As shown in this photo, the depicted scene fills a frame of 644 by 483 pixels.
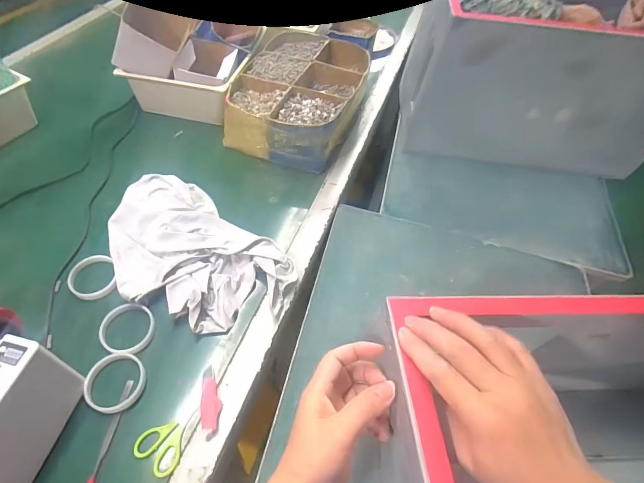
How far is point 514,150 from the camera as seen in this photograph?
2.876 ft

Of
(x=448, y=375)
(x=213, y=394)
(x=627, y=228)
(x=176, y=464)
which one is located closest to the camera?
(x=448, y=375)

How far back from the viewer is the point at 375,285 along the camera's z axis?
2.254 ft

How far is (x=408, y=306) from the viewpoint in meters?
0.293

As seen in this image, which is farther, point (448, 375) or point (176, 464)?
point (176, 464)

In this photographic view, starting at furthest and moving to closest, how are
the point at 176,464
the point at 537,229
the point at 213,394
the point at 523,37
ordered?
the point at 537,229, the point at 523,37, the point at 213,394, the point at 176,464

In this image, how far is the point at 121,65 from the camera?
2.651 feet

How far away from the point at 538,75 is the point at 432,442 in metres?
0.768

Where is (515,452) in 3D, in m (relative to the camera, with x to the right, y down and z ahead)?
(0.107, 0.119, 0.215)

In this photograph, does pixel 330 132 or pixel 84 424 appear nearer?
pixel 84 424

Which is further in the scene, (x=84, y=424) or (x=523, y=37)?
(x=523, y=37)

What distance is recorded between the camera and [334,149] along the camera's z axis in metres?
0.877

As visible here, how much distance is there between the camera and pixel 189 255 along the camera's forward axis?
621 mm

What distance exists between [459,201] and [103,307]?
73.8 cm

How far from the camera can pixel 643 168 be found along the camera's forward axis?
2.016 meters

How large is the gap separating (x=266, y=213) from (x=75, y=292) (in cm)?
40.8

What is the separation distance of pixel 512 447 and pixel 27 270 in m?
0.787

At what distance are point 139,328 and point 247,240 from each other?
0.241 m

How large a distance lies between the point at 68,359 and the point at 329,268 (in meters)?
0.452

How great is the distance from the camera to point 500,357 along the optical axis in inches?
9.76

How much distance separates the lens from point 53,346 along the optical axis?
0.529m

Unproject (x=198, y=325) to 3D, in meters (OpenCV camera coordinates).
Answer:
(-0.199, 0.135, 0.563)

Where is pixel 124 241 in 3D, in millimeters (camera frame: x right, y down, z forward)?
(-364, 0, 628)
